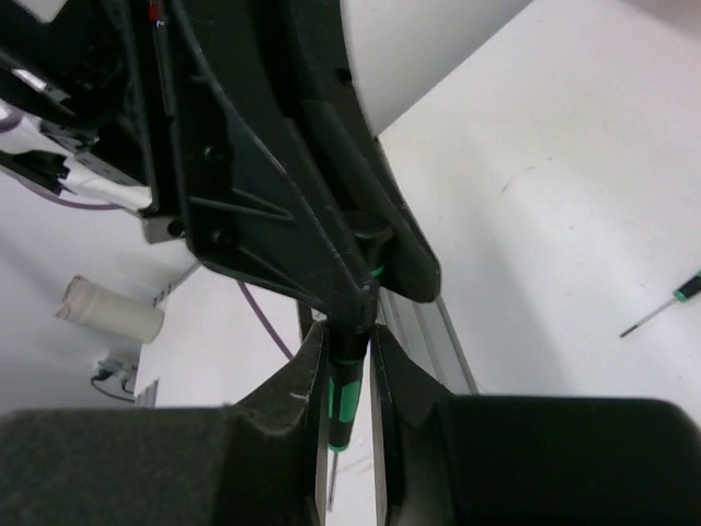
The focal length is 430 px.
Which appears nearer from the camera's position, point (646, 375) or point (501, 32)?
point (646, 375)

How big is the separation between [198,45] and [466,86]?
21.97 inches

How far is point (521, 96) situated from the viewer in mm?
527

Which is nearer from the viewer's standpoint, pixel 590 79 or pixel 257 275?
pixel 257 275

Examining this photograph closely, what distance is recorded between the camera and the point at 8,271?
2.959 feet

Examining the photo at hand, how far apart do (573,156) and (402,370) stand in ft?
1.398

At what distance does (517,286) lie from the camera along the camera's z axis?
41.9 cm

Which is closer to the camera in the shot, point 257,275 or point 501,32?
point 257,275

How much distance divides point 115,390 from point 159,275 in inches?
16.40

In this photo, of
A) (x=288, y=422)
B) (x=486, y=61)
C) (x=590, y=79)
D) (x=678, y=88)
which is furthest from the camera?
(x=486, y=61)

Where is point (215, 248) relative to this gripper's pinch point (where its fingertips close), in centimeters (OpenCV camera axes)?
(-4.8, -3.0, 0.5)

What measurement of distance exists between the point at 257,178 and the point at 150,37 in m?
0.059

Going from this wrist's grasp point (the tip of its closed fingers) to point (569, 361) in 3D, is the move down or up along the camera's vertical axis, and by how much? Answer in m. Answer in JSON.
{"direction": "down", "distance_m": 0.056}

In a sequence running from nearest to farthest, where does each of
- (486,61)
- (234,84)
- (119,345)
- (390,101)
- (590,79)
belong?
1. (234,84)
2. (590,79)
3. (486,61)
4. (390,101)
5. (119,345)

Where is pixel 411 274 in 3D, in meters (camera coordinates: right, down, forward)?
(0.017, 0.003, 0.132)

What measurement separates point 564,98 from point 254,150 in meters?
0.464

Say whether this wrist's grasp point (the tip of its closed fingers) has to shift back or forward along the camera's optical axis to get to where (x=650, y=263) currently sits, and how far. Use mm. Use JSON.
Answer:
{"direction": "forward", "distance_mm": 199}

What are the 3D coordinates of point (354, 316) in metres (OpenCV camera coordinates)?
(0.000, 0.015, 0.129)

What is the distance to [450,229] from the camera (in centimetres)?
51.1

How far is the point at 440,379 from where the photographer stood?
443 millimetres

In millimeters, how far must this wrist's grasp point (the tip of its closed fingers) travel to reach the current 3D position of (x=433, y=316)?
350

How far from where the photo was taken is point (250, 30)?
13.1 centimetres

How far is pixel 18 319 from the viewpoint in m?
1.001

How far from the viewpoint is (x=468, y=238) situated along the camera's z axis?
0.487 meters

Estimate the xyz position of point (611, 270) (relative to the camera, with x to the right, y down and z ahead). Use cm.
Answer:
(21.9, 0.4, 36.6)

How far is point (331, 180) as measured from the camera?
13.9 centimetres

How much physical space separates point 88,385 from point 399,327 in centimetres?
110.8
